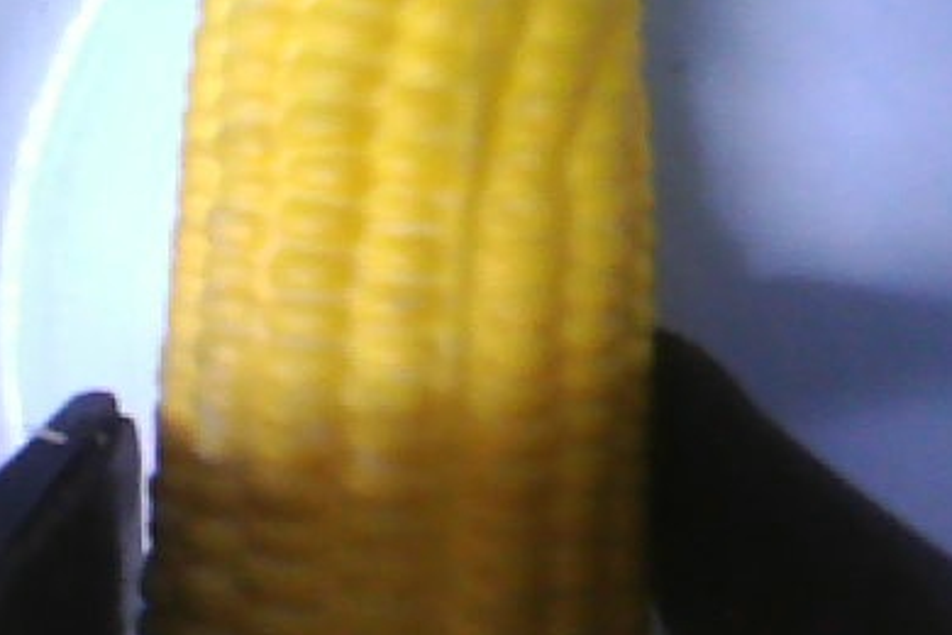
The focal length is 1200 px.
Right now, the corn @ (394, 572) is 0.8 in from the gripper tips.
